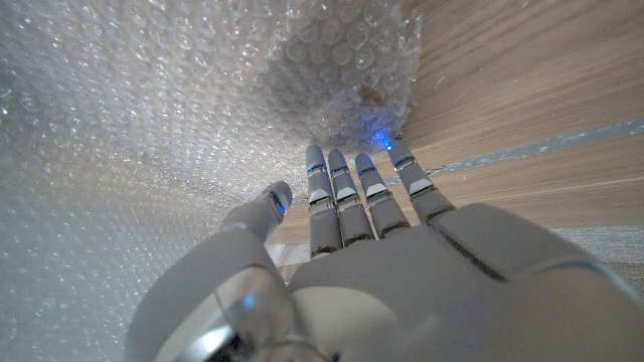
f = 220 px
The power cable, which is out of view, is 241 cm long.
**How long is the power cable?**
The power cable is 241 cm long.

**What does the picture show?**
A grey robotic hand reaches toward clear bubble wrap beside a wood-grain surface.

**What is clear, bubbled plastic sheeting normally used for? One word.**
Packaging

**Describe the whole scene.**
A grey robot hand with jointed fingers extends from the bottom of the view, with a small blue glow near one fingertip. Clear bubble wrap fills much of the left and top. A light brown wood-grain surface with a pale strip across it is on the right.

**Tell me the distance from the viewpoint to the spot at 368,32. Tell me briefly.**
Depth: 98 mm.

